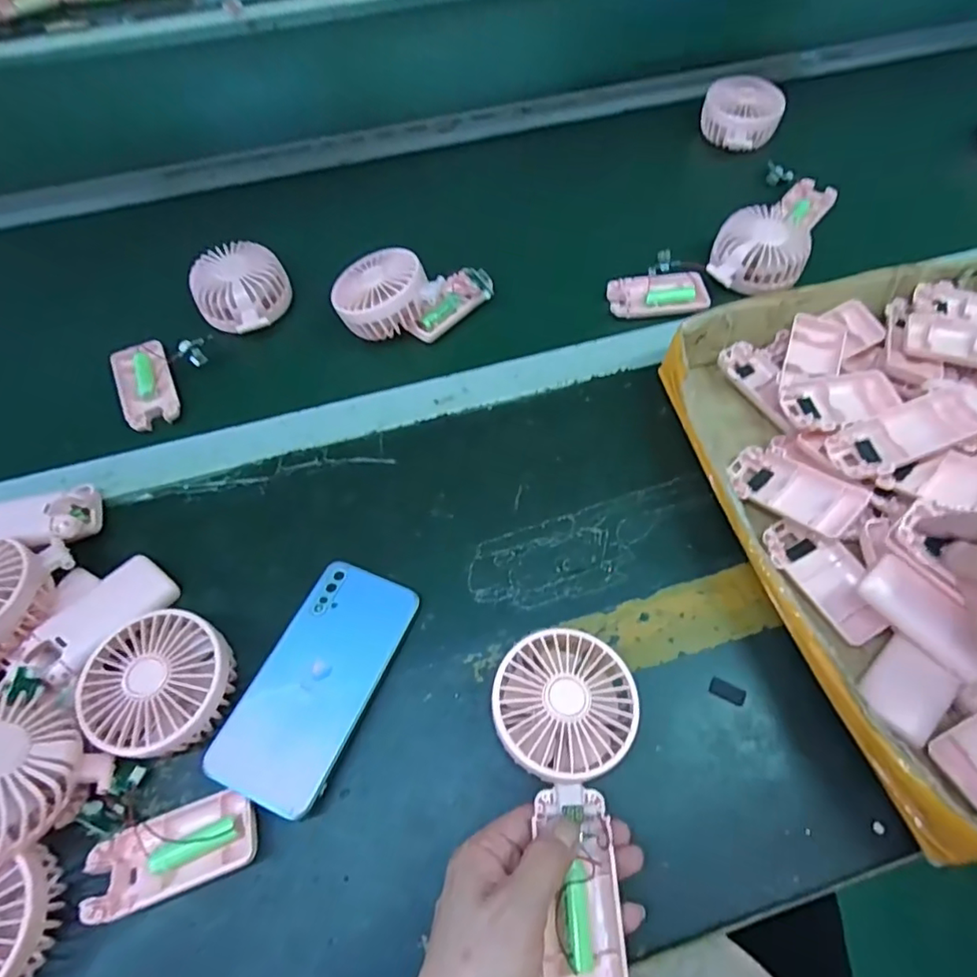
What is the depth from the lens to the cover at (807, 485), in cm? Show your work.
Edge pixels: (732, 460), (858, 522)
Physical size across the view ≈ 10.5 cm
Apparent size = √((858 − 732)² + (522 − 460)²) = 140 px
Focal length ≈ 580 px
Distance from the camera = focal length × physical size ÷ apparent size = 580 × 10.5 ÷ 140 = 43.5 cm
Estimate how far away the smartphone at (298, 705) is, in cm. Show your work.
Edge pixels: (374, 573), (246, 799)
Physical size across the view ≈ 17.7 cm
Apparent size = √((374 − 246)² + (799 − 573)²) = 260 px
Distance from the camera = focal length × physical size ÷ apparent size = 580 × 17.7 ÷ 260 = 39.5 cm
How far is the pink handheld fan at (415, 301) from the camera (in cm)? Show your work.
Edge pixels: (330, 290), (493, 296)
Physical size across the view ≈ 15.1 cm
Apparent size = √((493 − 330)² + (296 − 290)²) = 163 px
Distance from the camera = focal length × physical size ÷ apparent size = 580 × 15.1 ÷ 163 = 53.7 cm
